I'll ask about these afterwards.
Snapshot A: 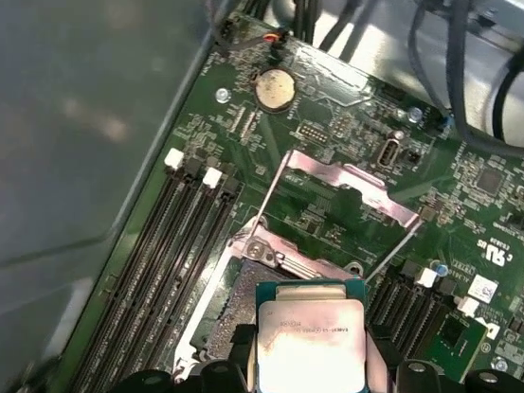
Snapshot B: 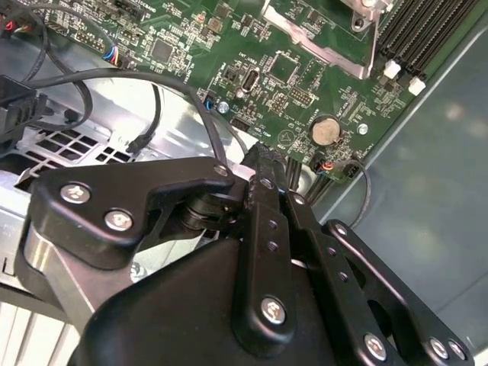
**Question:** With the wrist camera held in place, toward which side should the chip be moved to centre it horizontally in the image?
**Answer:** right

